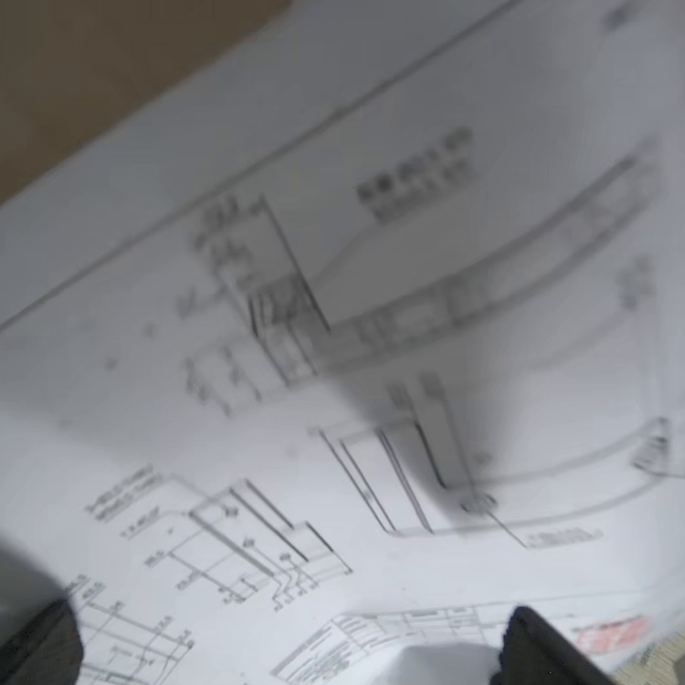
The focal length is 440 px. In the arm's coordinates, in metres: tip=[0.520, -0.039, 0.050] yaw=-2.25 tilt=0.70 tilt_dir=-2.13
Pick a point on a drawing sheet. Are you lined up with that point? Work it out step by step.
Drawing sheet: pixel (379, 416)
Spot straight below the gripper: (242, 573)
Error right in the picture ~ 0.023 m
Error up in the picture ~ 0.042 m
Picture right, in the arm's axes = (cos(yaw), sin(yaw)) = (cos(-2.25), sin(-2.25)) = (-0.628, -0.778)
Picture up, in the arm's axes = (-sin(yaw), cos(yaw)) = (0.778, -0.628)
Move = error right * picture right + error up * picture up = 0.023 * (-0.628, -0.778) + 0.042 * (0.778, -0.628) = (0.018, -0.044) m
Goal = tip + move = (0.520, -0.039) + (0.018, -0.044) = (0.538, -0.083) m
Length of the move = sqrt(0.018**2 + (-0.044)**2) = 0.048 m
Lined up (within 0.02 m)? 0.048 >= 0.02, so no
